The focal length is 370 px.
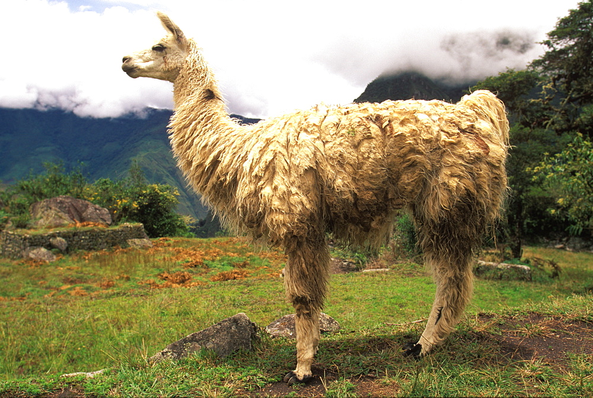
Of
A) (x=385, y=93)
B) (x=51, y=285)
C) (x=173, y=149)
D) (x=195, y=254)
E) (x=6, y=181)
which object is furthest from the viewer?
(x=6, y=181)

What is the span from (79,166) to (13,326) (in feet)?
58.7

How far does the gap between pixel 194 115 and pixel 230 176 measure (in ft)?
3.09

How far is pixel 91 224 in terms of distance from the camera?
1565 centimetres

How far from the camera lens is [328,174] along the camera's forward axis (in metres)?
3.18

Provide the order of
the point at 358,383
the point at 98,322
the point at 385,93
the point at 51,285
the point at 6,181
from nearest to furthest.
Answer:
the point at 358,383, the point at 98,322, the point at 51,285, the point at 385,93, the point at 6,181

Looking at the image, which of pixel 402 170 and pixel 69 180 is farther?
pixel 69 180

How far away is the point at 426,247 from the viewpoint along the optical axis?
384 cm

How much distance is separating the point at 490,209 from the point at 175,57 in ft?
12.0

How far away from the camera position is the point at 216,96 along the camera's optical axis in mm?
4164

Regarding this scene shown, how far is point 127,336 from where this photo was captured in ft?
18.9

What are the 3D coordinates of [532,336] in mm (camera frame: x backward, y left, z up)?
(-4133, -2621, -1527)

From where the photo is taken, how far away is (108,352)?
503 centimetres

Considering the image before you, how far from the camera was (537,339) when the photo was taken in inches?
159

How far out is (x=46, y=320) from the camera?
270 inches

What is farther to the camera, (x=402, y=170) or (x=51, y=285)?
(x=51, y=285)

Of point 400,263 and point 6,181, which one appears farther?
point 6,181

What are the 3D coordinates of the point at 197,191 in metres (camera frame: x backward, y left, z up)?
(-3.86, 1.03, 0.08)

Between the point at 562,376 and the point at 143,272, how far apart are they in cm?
1083

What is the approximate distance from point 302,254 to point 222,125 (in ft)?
5.41

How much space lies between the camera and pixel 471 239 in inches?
141

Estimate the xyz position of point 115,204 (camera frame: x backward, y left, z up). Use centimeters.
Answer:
(-1994, 972, -27)

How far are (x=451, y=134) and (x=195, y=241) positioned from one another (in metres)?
15.5
